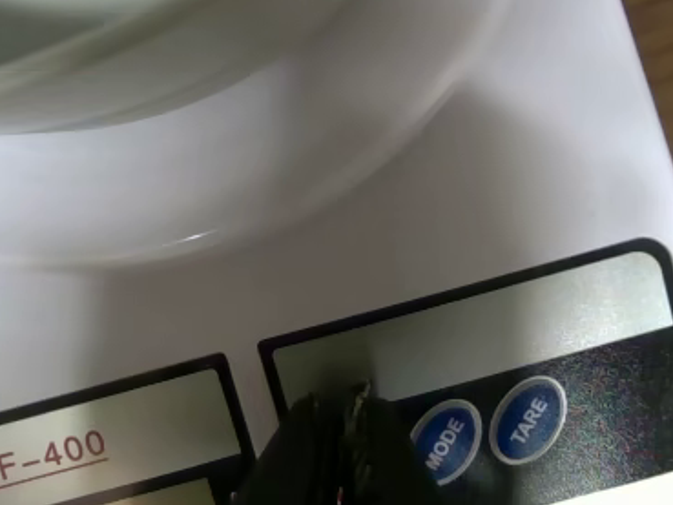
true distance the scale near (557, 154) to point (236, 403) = 66 mm
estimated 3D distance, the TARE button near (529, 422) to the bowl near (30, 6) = 109 mm
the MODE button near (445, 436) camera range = 98 mm
